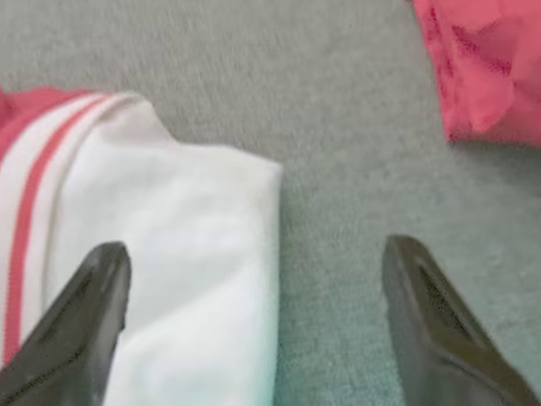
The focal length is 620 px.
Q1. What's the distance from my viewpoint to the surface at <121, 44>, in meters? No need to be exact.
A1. 0.21 meters

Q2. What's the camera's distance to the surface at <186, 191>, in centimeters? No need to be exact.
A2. 15 centimeters

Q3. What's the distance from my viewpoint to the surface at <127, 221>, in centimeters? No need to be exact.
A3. 14 centimeters

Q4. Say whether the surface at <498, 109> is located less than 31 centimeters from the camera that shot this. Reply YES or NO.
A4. YES

